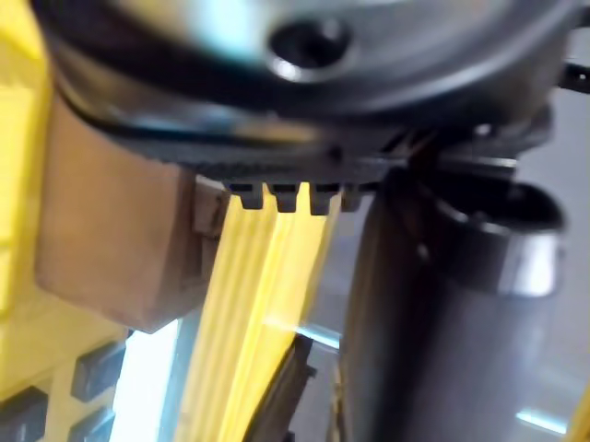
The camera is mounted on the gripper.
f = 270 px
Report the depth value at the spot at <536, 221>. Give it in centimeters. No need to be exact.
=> 4 cm from the camera.
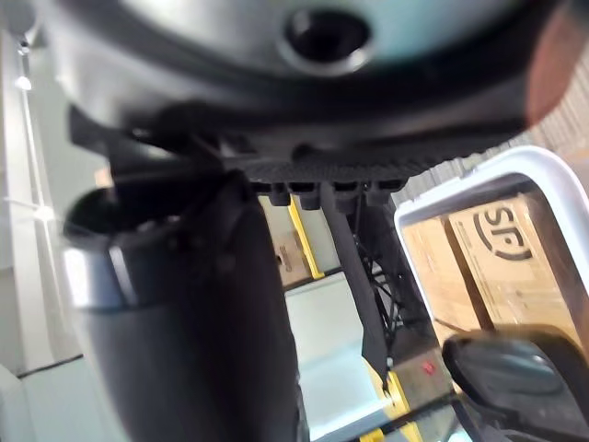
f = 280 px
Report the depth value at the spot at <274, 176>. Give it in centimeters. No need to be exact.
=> 8 cm from the camera.
